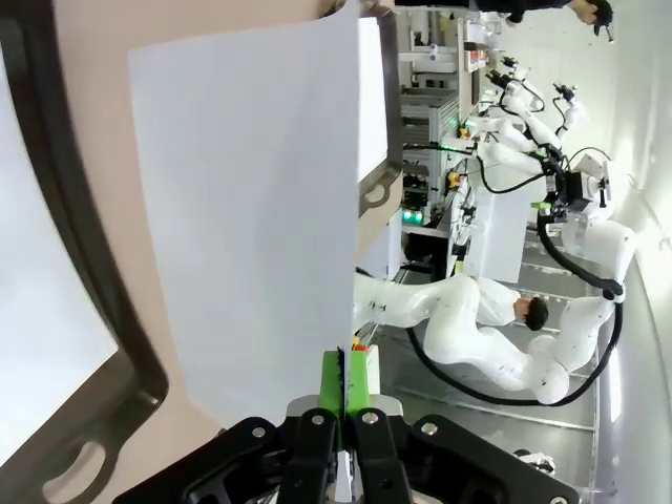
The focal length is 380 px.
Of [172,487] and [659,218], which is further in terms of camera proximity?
[659,218]

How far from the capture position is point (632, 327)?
2925 millimetres

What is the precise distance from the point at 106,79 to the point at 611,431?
4.266 meters

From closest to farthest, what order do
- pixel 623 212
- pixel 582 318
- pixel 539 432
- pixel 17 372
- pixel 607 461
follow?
pixel 17 372, pixel 582 318, pixel 607 461, pixel 539 432, pixel 623 212

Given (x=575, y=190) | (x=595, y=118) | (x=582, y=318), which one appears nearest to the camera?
(x=575, y=190)

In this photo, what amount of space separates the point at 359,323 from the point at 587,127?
4.925 meters

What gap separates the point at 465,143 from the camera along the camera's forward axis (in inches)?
83.36

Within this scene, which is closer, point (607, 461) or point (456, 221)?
point (456, 221)

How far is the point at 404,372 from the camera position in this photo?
3724mm

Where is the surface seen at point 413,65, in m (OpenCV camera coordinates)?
(0.850, -2.028, 3.619)

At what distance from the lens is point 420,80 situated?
369.9cm

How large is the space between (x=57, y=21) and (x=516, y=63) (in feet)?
14.894

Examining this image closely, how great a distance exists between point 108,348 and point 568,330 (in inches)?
37.92

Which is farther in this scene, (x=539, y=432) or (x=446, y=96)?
(x=539, y=432)

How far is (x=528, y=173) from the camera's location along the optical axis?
203.7 centimetres

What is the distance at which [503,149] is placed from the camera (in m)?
1.992

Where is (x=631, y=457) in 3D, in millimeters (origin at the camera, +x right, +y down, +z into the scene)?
(2575, 1729, 2190)

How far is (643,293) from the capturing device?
9.330 feet

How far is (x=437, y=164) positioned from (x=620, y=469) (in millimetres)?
3144

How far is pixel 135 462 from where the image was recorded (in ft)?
1.097

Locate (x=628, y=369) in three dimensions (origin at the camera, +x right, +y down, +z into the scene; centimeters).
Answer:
(289.3, 110.0, 279.5)

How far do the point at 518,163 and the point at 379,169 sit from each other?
1617 millimetres

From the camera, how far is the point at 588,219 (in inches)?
26.55
